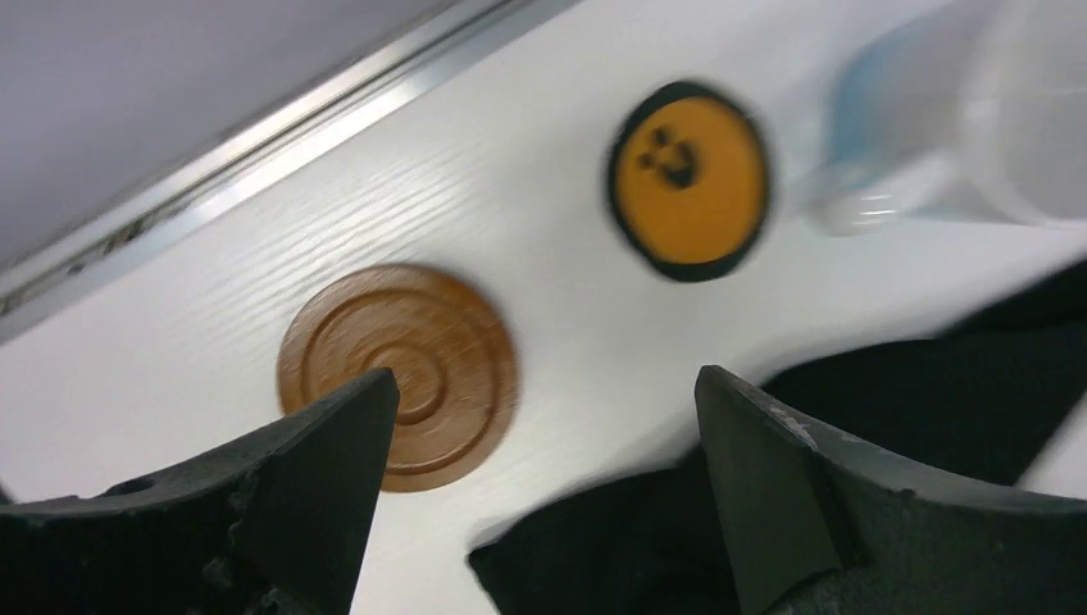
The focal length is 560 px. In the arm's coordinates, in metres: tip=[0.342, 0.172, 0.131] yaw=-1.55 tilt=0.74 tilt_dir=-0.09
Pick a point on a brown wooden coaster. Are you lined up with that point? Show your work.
Brown wooden coaster: at (398, 317)
Going straight down, the gripper lands at: (522, 312)
Offset right in the picture ≈ -0.057 m
Offset up in the picture ≈ 0.000 m
Picture right, in the arm's axes = (cos(yaw), sin(yaw)) = (cos(-1.55), sin(-1.55)) = (0.021, -1.000)
Picture up, in the arm's axes = (-sin(yaw), cos(yaw)) = (1.000, 0.021)
Move = offset right × picture right + offset up × picture up = -0.057 × (0.021, -1.000) + 0.000 × (1.000, 0.021) = (-0.001, 0.057) m
Goal = tip + move = (0.342, 0.172) + (-0.001, 0.057) = (0.341, 0.229) m
Distance to move = √((-0.001)² + 0.057²) = 0.057 m
Lined up (within 0.02 m)? 0.057 ≥ 0.02, so no
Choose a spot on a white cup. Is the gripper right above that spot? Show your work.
White cup: at (960, 103)
Going straight down, the gripper lands at: (522, 312)
Offset right in the picture ≈ 0.138 m
Offset up in the picture ≈ 0.079 m
Picture right, in the arm's axes = (cos(yaw), sin(yaw)) = (cos(-1.55), sin(-1.55)) = (0.021, -1.000)
Picture up, in the arm's axes = (-sin(yaw), cos(yaw)) = (1.000, 0.021)
Move = offset right × picture right + offset up × picture up = 0.138 × (0.021, -1.000) + 0.079 × (1.000, 0.021) = (0.082, -0.136) m
Goal = tip + move = (0.342, 0.172) + (0.082, -0.136) = (0.424, 0.036) m
Distance to move = √(0.082² + (-0.136)²) = 0.159 m
Lined up (within 0.02 m)? 0.159 ≥ 0.02, so no
